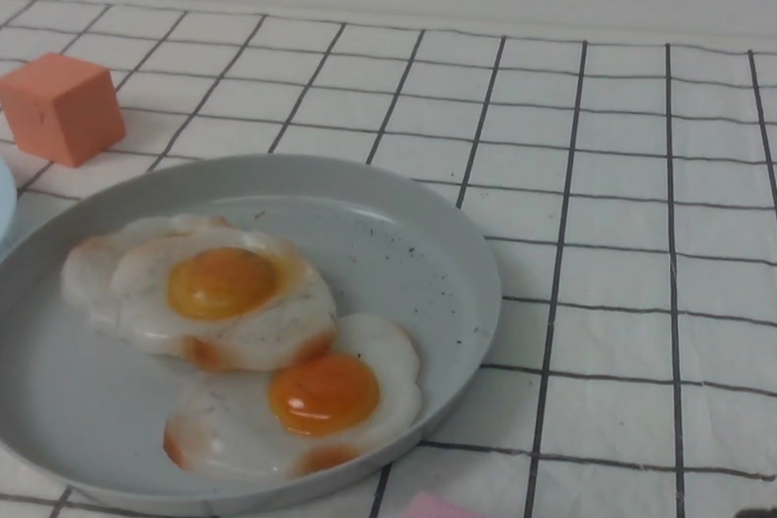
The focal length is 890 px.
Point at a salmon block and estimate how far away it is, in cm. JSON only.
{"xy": [55, 92], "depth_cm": 40.1}
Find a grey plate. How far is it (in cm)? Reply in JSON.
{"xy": [73, 398], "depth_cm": 31.1}
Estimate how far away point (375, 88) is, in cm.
48.4
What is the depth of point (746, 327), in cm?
34.8
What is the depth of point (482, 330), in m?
0.330
